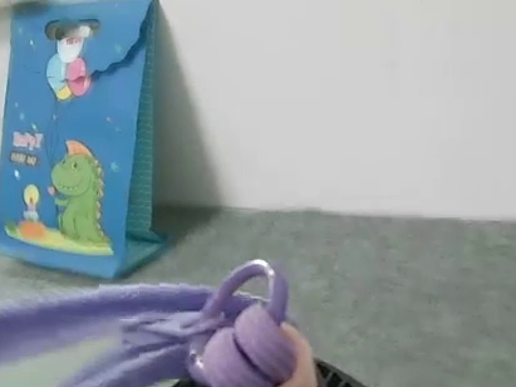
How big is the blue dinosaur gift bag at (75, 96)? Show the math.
Real size ≈ 26.4 cm
Edges: (73, 1), (79, 272)
Size in pixels = √((79 - 73)² + (272 - 1)²) = 271 px
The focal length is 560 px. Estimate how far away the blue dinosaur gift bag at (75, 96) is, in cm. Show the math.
Distance from the camera = focal length · real size / size in pixels = 560 · 26.4 / 271 = 54.6 cm
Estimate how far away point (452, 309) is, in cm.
39.8
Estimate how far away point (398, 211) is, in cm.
52.4
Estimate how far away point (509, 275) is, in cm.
41.7
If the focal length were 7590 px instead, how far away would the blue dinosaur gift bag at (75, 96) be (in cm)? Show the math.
Distance from the camera = focal length · real size / size in pixels = 7590 · 26.4 / 271 = 739.4 cm
